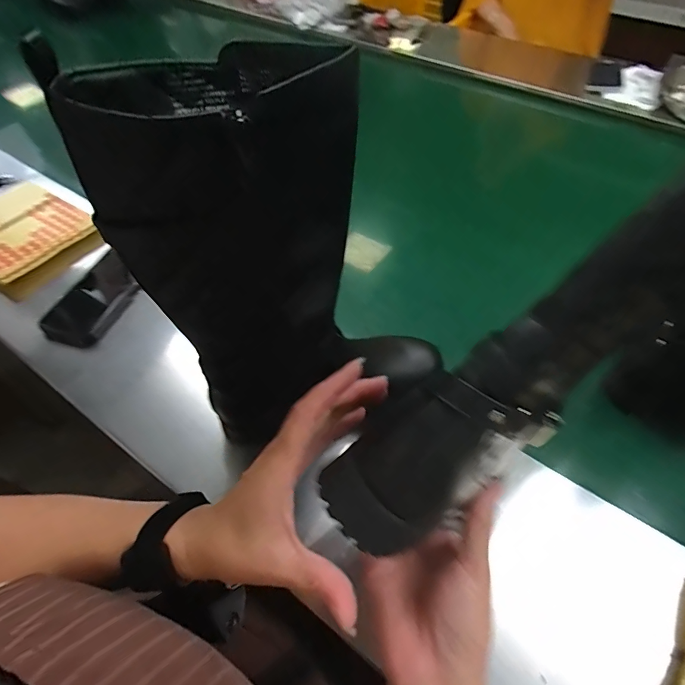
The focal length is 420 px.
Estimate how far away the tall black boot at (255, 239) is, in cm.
37.6
